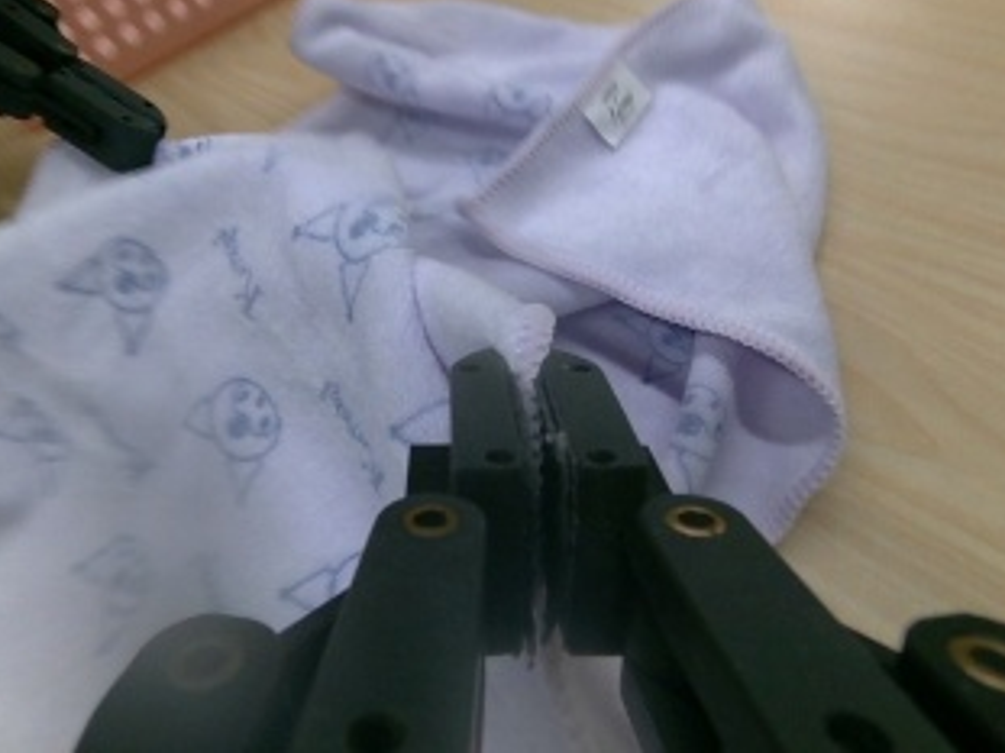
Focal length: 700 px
> How wide do my fingers need to spread to hold the white tag in mm?
I'd say 17mm.
